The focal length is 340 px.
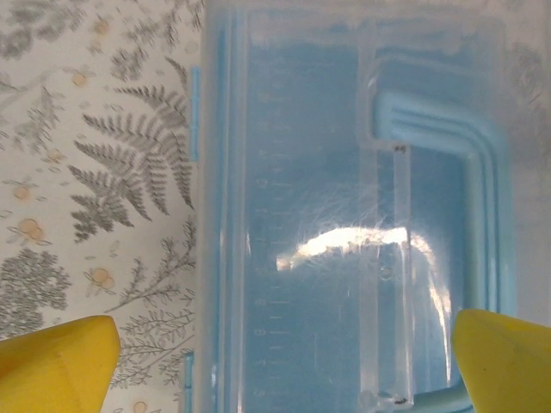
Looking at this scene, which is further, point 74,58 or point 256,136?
point 74,58

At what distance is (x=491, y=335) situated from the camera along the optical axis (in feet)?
0.252

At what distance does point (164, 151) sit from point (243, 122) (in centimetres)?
9.7

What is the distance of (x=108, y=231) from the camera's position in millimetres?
232

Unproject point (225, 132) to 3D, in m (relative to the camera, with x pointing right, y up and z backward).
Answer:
(-0.026, 0.037, -0.166)

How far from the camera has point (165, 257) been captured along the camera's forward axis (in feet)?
0.768

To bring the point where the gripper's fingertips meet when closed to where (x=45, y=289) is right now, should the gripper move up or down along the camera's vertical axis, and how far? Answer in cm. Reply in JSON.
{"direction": "down", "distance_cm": 2.2}

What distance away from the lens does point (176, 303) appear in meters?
0.233

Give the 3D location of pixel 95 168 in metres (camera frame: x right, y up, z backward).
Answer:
(-0.129, 0.027, -0.235)

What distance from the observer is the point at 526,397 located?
0.067m

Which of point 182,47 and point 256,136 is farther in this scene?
point 182,47

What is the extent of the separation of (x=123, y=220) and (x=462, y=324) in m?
0.215

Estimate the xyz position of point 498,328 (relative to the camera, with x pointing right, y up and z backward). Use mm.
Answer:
(51, -28, -77)

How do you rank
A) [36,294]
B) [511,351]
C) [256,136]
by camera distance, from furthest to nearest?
[36,294] → [256,136] → [511,351]

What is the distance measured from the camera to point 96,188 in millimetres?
234

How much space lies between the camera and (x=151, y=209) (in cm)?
23.6

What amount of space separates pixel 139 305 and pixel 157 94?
15.0 centimetres

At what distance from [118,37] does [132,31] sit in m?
0.011

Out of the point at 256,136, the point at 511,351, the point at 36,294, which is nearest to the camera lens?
the point at 511,351

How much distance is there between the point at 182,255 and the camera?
0.771 ft

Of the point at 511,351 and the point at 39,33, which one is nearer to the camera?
the point at 511,351

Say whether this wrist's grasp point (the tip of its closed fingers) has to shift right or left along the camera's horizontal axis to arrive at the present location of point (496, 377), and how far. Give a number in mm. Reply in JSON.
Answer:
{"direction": "right", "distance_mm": 48}

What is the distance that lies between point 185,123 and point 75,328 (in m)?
0.185

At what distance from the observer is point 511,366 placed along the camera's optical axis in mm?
70

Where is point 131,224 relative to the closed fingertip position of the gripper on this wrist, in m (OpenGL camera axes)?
(-0.105, 0.022, -0.140)

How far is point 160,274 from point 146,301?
0.020 m

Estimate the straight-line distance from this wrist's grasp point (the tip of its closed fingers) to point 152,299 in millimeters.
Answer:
167
